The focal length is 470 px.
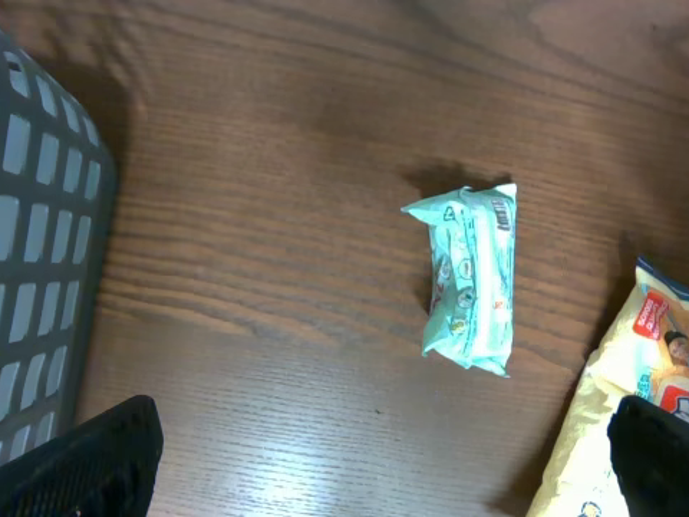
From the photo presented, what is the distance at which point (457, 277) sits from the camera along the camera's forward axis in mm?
280

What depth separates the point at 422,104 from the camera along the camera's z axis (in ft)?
1.06

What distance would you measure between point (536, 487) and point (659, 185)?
0.755 ft

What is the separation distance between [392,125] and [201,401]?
0.744ft

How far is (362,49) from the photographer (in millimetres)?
328

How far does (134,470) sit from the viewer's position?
9.3 centimetres

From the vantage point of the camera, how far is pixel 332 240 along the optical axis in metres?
0.32

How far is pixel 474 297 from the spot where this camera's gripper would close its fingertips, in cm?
19.2

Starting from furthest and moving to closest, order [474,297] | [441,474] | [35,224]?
[441,474] > [474,297] > [35,224]

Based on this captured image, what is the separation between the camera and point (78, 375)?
31.3 centimetres

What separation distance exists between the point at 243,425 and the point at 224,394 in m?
0.02

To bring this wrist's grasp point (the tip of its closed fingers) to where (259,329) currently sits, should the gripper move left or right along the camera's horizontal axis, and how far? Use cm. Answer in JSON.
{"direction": "left", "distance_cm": 6.3}

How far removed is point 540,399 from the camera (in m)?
0.31

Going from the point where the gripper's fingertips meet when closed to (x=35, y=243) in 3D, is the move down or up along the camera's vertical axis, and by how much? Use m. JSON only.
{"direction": "up", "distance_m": 0.041}

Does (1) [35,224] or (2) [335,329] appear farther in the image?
(2) [335,329]

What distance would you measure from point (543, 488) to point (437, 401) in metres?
0.09

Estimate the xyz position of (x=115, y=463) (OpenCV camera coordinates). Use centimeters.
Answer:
(-4.1, 3.7, 8.7)

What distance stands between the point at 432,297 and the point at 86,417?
0.24 meters

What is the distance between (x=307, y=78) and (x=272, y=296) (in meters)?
0.15

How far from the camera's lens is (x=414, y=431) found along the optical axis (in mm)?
311

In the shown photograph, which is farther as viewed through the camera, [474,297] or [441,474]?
[441,474]

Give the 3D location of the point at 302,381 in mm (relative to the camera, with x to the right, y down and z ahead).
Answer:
(-28, 82, 315)

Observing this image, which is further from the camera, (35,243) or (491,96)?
(491,96)

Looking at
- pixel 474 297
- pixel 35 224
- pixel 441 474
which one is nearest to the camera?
pixel 35 224

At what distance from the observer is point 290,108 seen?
0.33m

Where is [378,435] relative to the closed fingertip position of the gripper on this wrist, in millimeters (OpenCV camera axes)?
(16, 85, 216)

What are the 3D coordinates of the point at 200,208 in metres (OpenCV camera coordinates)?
(-0.097, -0.033, 0.323)
